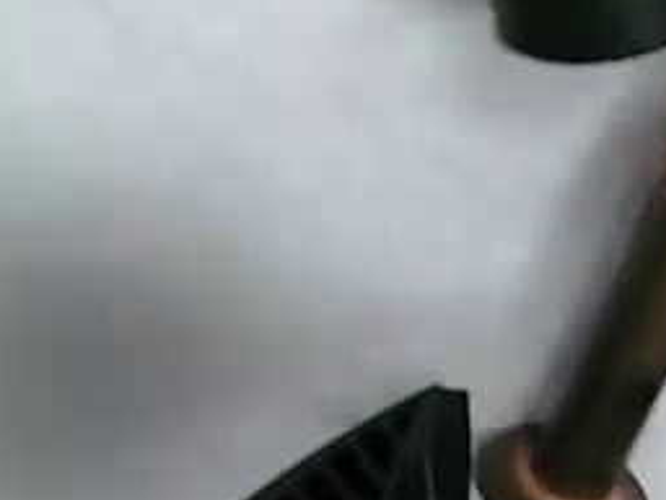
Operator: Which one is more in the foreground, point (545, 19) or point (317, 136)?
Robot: Point (545, 19)
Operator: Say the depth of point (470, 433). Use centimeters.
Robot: ~13.2cm
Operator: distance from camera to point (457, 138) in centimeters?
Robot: ~11.7cm
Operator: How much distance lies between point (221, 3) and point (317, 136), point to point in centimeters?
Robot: ~1.6cm
